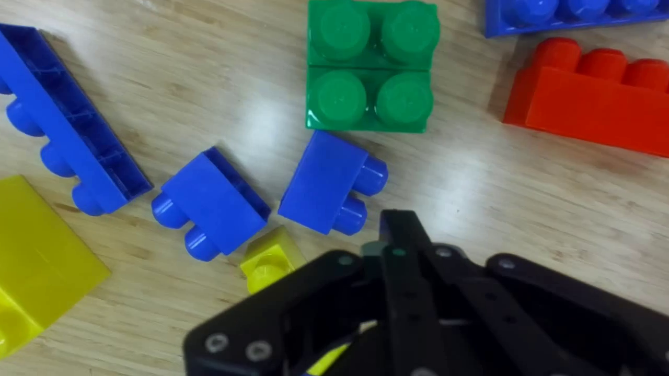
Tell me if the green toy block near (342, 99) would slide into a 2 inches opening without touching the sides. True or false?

true

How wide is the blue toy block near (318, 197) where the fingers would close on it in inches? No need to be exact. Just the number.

2

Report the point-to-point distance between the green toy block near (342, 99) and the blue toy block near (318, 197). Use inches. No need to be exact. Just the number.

3

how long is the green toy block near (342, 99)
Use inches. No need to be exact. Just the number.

2

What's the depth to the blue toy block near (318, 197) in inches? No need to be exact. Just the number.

10

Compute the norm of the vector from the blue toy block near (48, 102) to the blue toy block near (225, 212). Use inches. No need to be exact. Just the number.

5

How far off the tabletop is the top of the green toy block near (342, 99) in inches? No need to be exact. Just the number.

4

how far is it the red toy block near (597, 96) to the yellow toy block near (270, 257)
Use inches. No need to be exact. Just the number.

9

